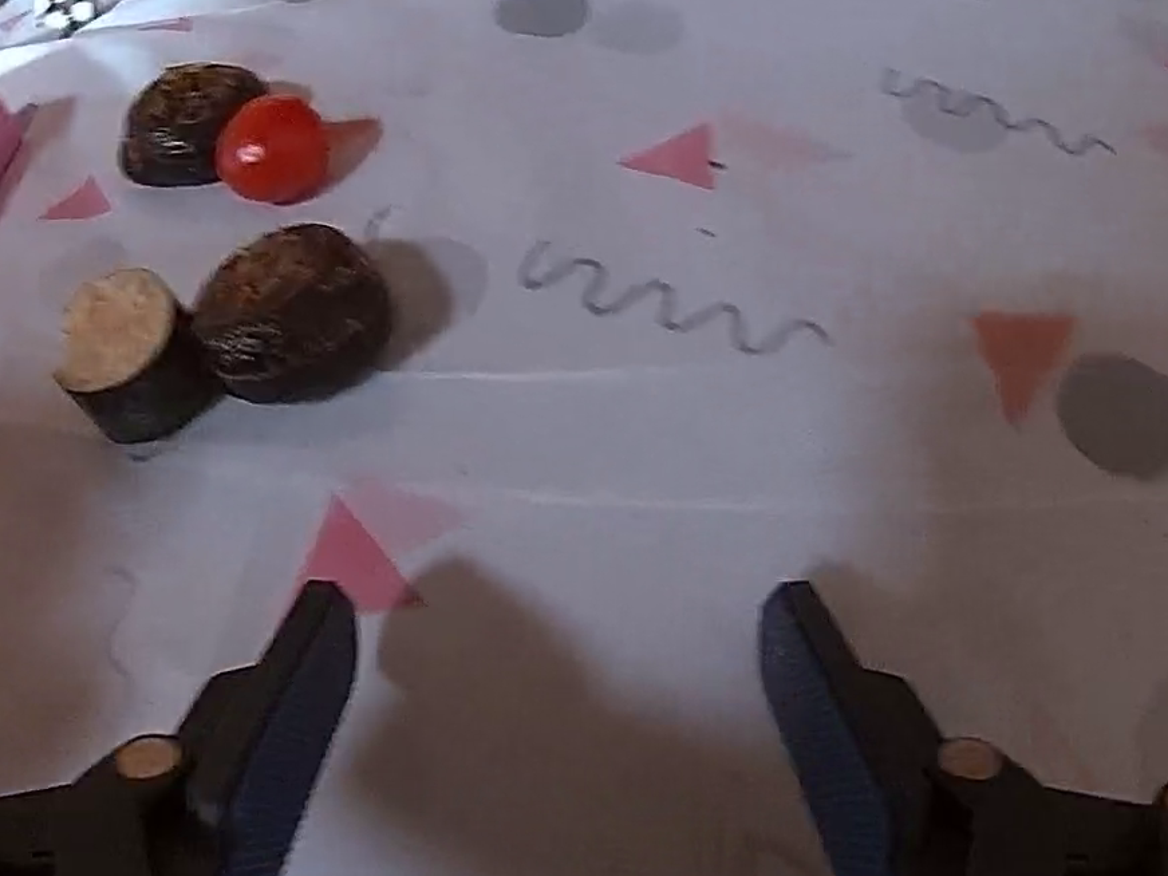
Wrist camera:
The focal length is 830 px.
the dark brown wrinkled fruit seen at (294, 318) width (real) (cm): 3.8
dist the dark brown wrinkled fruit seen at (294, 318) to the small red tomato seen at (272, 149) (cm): 6.7
